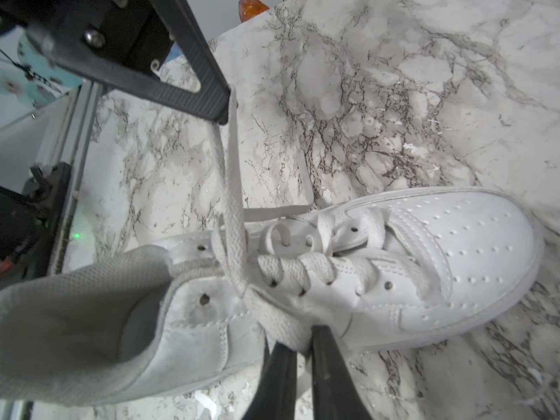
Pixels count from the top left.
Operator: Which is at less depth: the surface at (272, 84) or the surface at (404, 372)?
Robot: The surface at (404, 372).
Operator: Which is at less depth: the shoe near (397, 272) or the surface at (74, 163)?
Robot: The shoe near (397, 272).
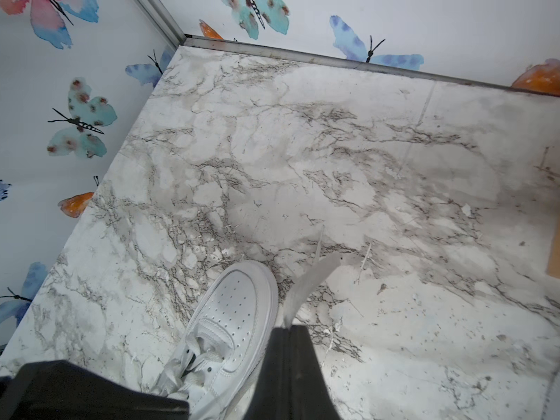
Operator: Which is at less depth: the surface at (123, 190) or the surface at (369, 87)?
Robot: The surface at (369, 87).
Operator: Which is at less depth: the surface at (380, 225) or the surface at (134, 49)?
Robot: The surface at (380, 225).
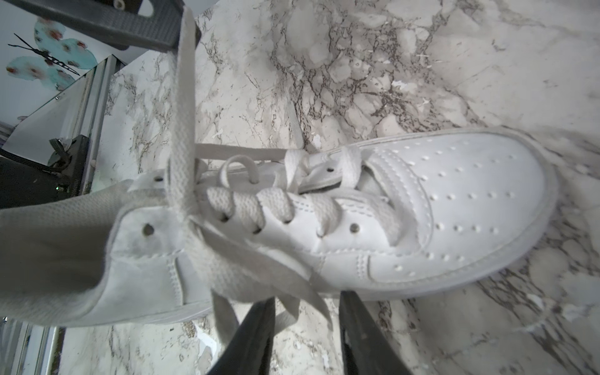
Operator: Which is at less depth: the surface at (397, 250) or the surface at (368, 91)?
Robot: The surface at (397, 250).
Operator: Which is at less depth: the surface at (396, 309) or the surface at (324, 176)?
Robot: The surface at (324, 176).
